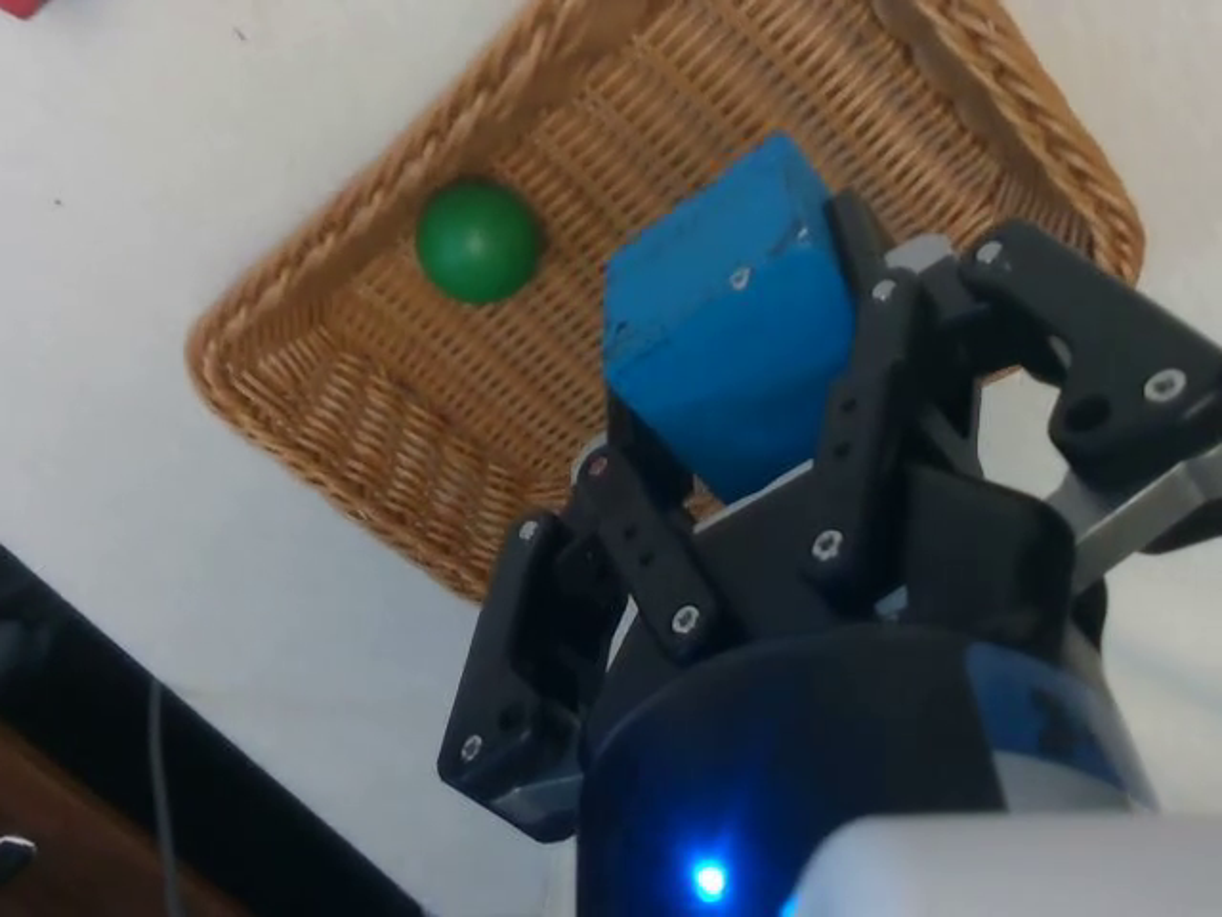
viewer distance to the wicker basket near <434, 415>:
49.3 centimeters.
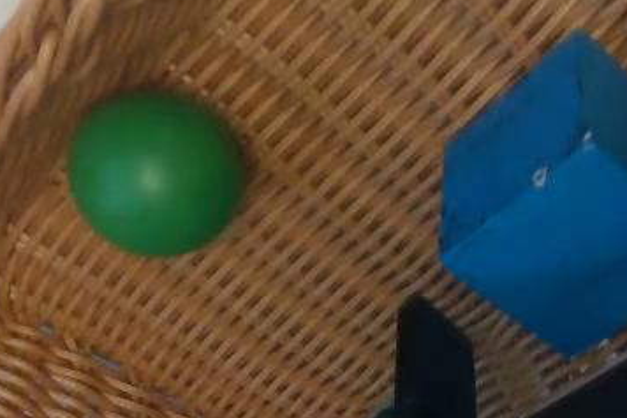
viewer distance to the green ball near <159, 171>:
26.6 centimeters.
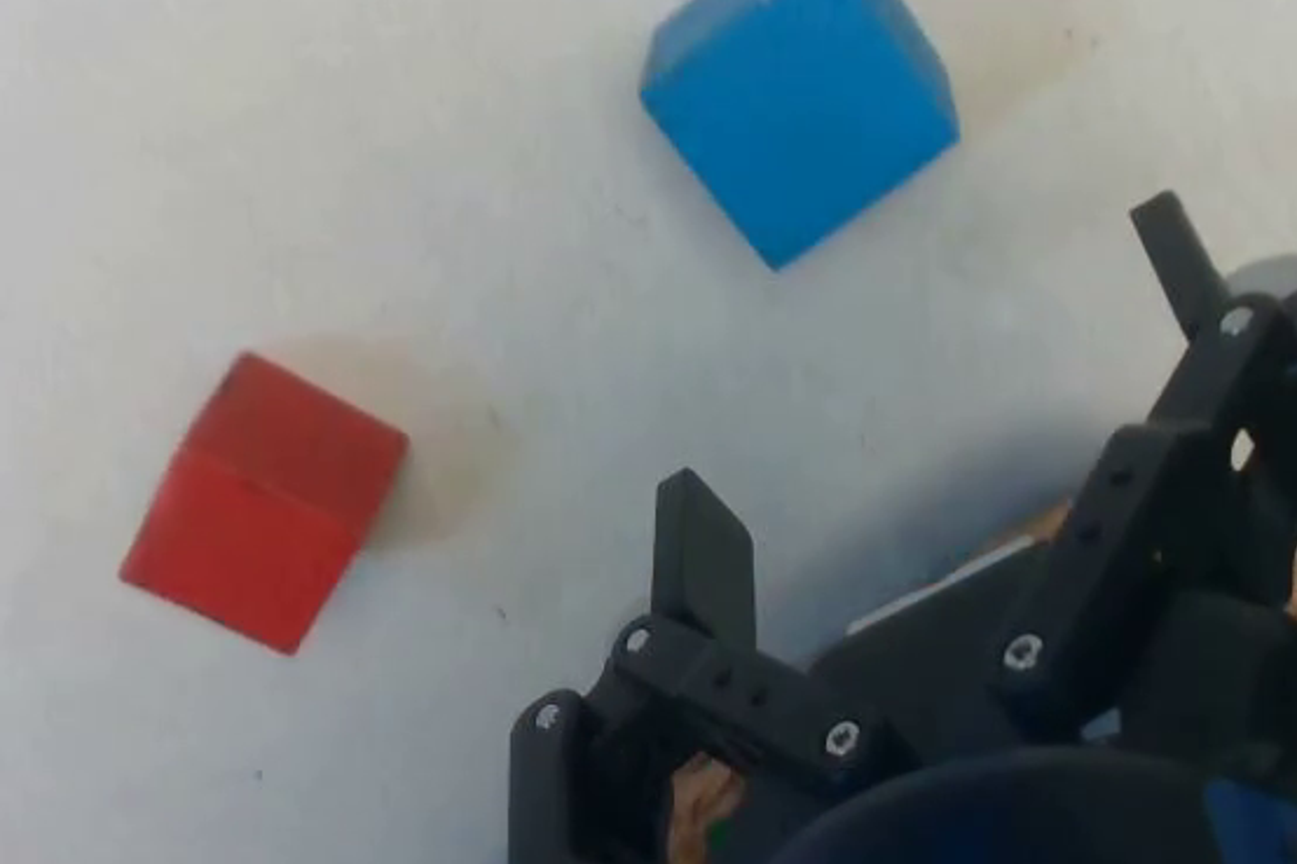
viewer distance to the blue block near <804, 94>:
29.0 centimeters.
